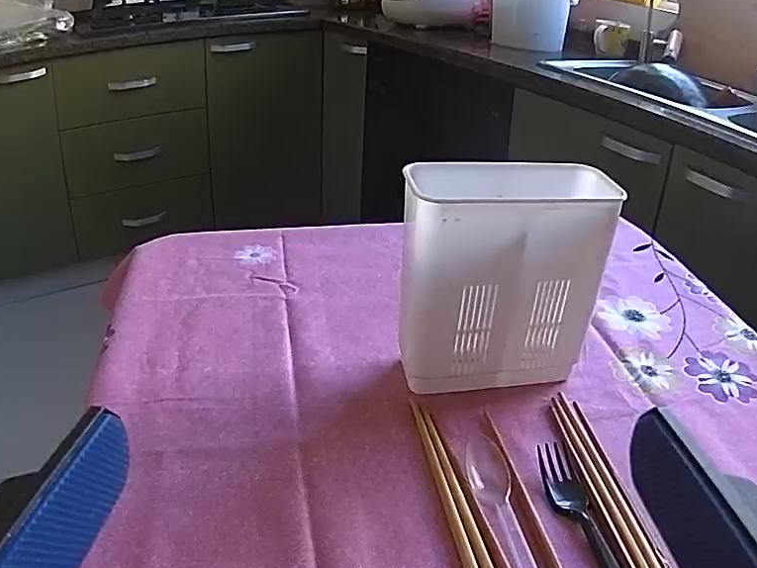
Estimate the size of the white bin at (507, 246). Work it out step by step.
Real size ≈ 16.3 cm
Opposite edges: (508, 385), (515, 162)
Apparent size = √((515 - 508)² + (385 - 162)²) = 223 px
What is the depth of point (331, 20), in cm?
184.1
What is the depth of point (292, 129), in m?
2.005
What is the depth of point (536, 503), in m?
0.347
